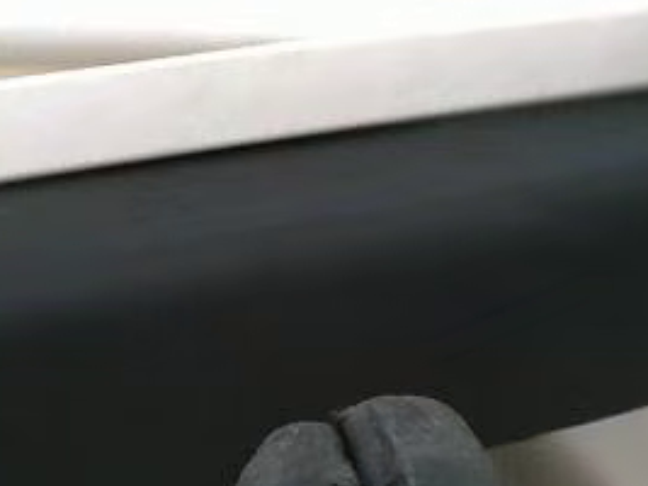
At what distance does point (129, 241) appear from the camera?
1.032ft

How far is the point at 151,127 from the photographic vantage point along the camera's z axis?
35.1cm

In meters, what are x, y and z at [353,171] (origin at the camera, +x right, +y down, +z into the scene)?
(0.010, -0.024, 0.353)

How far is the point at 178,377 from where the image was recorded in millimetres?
312

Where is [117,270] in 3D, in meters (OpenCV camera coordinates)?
(-0.064, 0.009, 0.308)

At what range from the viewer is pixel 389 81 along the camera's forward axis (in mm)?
381

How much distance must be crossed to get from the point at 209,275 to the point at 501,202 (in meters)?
0.103

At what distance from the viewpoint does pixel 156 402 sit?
31.2 centimetres

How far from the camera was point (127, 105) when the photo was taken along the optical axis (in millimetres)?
344

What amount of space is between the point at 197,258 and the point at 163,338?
0.028 meters

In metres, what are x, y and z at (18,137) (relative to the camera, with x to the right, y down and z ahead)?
(-0.103, -0.035, 0.335)

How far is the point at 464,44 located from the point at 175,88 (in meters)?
0.114

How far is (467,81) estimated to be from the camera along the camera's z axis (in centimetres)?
39.4

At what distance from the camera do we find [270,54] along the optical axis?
0.359m

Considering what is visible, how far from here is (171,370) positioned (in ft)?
1.017

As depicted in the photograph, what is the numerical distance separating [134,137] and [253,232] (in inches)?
2.45
